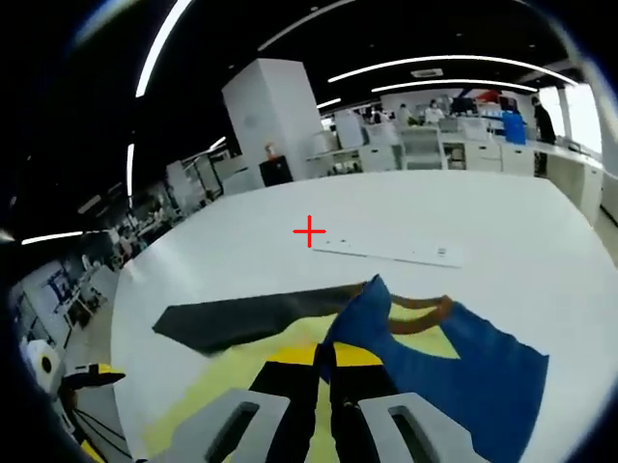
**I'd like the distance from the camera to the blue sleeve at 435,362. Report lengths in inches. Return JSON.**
{"result_in": 6.4}

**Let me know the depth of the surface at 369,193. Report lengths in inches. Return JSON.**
{"result_in": 25.3}

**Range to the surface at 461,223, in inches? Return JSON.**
{"result_in": 14.0}

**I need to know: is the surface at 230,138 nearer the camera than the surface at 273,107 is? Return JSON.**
{"result": false}

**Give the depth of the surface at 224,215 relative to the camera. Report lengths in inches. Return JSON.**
{"result_in": 40.1}

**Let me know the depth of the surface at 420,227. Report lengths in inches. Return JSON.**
{"result_in": 15.4}

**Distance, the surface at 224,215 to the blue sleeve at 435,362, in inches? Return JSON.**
{"result_in": 43.6}

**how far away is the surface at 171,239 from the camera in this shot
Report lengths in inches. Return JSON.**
{"result_in": 42.1}

